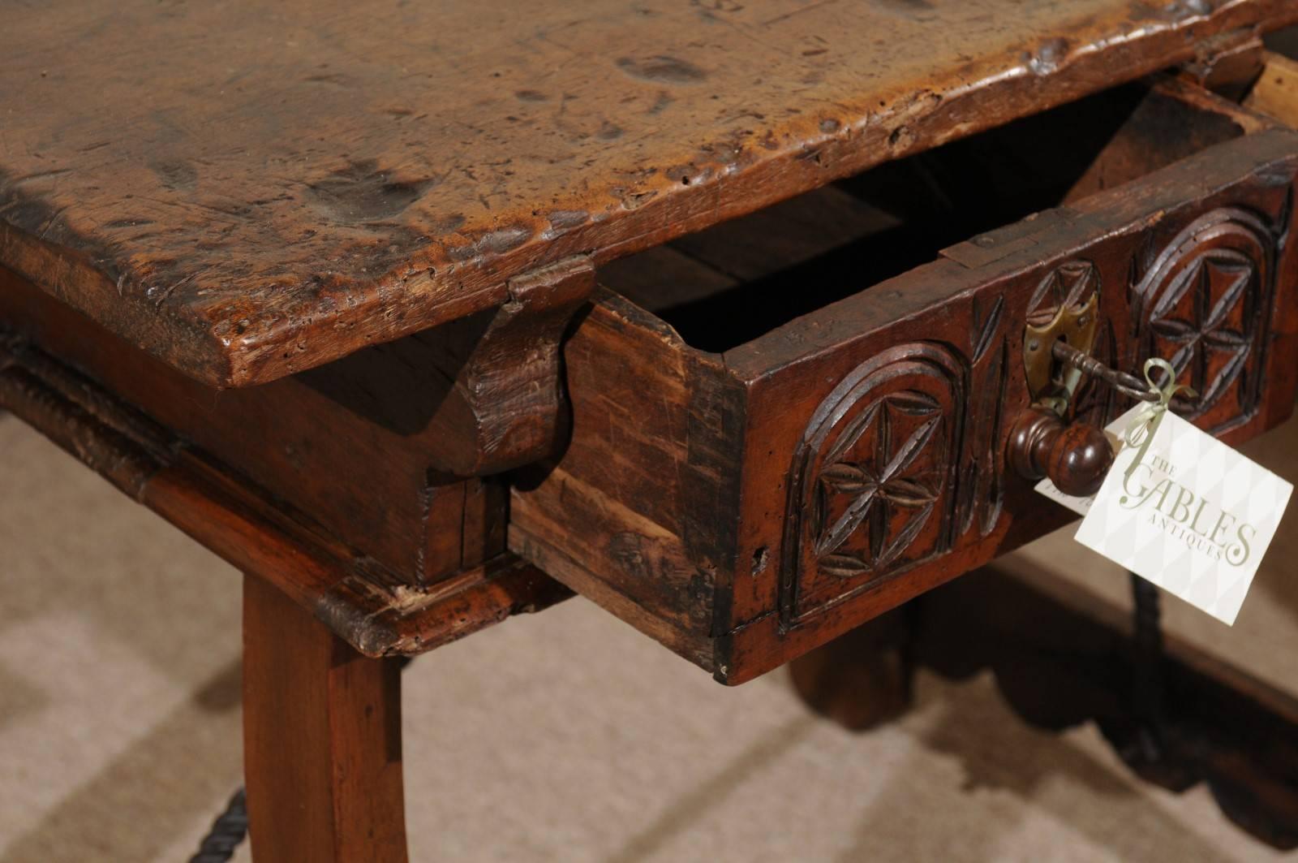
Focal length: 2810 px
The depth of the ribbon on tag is 42.8 in.
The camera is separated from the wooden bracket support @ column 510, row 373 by 40.3 in.
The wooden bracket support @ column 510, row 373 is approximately 2.2 in in width.
